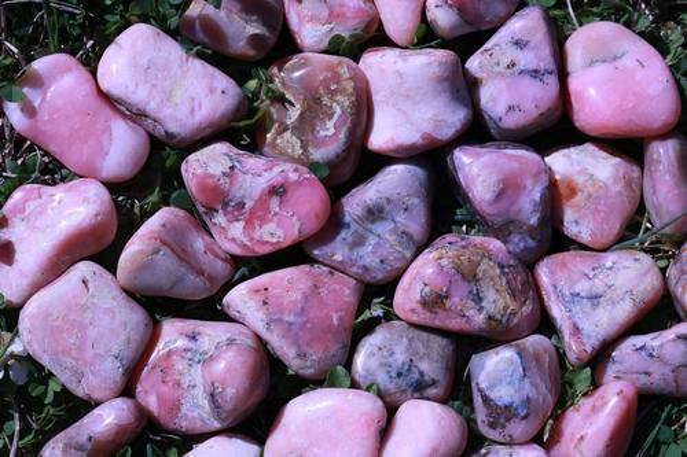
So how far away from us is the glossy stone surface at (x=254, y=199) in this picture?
Approx. 31.3cm.

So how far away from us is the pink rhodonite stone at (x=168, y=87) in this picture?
Approx. 31.4cm.

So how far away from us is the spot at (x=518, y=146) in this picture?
Approx. 31.7cm.

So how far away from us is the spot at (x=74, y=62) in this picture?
Approx. 31.9cm.

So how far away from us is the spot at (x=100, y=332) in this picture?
Approx. 31.0cm.

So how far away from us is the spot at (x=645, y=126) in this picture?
Approx. 31.5cm.

